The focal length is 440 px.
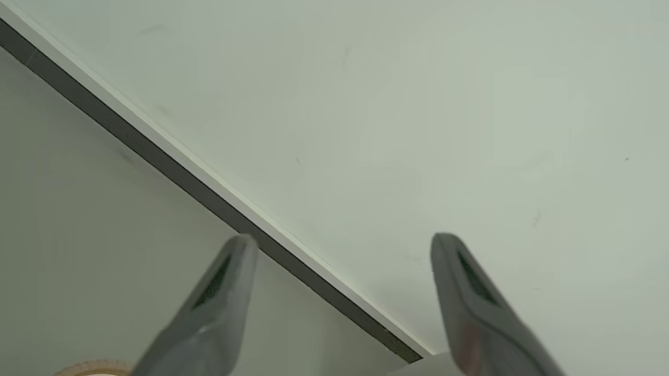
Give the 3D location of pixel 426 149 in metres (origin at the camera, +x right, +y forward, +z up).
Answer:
(0.147, 0.695, 0.060)

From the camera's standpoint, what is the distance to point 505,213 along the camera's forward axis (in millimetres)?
753

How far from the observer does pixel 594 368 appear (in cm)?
97.4

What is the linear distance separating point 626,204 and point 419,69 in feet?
1.410

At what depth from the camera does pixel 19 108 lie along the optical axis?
2.015 feet

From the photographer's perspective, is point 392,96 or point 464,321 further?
point 392,96

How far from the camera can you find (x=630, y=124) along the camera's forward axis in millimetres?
644

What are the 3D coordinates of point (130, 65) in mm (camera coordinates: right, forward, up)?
(-305, 653, 183)

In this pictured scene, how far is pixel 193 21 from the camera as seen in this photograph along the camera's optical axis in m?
0.613

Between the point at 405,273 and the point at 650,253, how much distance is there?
44.8 centimetres

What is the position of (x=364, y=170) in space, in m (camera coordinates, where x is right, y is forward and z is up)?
(0.050, 0.725, 0.029)

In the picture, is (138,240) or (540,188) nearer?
(138,240)

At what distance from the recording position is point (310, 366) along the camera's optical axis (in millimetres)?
765

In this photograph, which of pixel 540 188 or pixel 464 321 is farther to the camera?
pixel 540 188

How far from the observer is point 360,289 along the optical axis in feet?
2.907

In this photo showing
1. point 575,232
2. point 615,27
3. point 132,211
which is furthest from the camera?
point 575,232

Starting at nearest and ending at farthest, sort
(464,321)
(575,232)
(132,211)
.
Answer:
1. (464,321)
2. (132,211)
3. (575,232)

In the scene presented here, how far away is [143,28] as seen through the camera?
24.49 inches

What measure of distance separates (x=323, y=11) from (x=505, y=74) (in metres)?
0.267

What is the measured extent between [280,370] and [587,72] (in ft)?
2.144

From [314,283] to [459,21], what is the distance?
547mm

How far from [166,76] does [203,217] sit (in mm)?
250

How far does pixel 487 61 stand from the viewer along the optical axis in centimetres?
61.3
